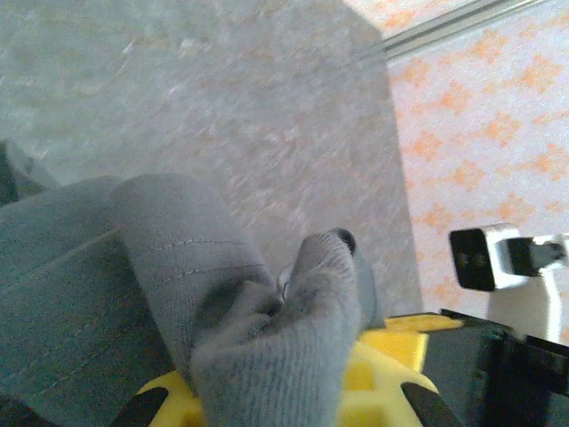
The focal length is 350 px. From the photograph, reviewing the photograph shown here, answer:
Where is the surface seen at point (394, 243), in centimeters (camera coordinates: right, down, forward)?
(18.4, 4.7, 56.3)

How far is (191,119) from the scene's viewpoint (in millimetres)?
264

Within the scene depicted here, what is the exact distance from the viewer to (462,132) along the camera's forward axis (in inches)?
24.74

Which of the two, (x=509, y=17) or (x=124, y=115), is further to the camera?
(x=509, y=17)

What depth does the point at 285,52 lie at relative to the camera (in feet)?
1.23

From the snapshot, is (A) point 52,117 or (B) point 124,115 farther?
(B) point 124,115

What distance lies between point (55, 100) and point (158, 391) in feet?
0.61

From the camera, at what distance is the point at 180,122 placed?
0.26m

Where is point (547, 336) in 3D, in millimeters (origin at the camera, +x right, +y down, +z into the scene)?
(155, 71, 200)

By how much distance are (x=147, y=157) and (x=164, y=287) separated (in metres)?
0.17

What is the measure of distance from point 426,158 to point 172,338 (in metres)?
0.68

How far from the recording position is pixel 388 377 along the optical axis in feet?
0.22

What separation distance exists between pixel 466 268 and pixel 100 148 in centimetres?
24.9

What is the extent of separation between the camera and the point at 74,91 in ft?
0.65

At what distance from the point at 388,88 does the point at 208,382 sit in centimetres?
65.4

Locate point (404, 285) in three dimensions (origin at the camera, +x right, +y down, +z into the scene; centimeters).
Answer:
(20.6, 11.7, 57.9)

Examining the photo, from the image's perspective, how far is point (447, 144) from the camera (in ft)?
2.12

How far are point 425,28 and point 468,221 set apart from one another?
0.36 metres

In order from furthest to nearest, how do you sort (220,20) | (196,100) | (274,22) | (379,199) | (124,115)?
(379,199)
(274,22)
(220,20)
(196,100)
(124,115)

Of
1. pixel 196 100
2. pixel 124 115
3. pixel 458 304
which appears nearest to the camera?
pixel 124 115

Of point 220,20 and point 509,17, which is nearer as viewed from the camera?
point 220,20

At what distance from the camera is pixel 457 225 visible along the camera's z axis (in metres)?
0.65

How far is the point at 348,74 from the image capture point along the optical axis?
0.50 metres
